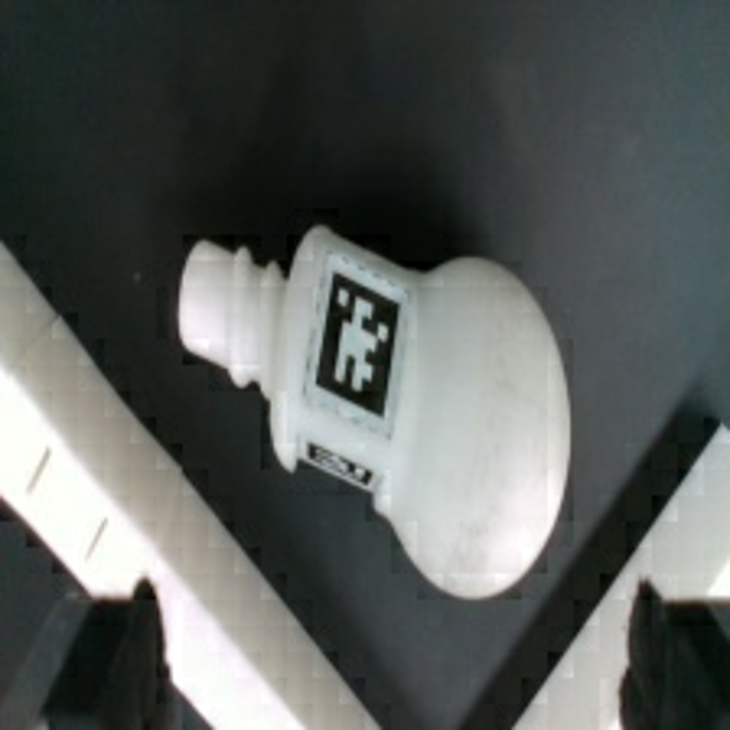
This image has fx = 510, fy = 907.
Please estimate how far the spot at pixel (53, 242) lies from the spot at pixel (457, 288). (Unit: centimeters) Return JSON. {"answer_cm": 13.1}
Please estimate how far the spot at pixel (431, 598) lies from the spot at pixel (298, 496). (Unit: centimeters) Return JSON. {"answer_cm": 6.1}
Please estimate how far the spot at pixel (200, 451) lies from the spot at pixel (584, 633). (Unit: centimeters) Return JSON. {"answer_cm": 16.5}
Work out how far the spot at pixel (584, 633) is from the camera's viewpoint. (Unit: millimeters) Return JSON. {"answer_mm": 222}
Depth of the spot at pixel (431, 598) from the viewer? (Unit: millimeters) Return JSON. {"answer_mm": 213}
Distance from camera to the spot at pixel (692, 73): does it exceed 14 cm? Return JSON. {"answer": true}
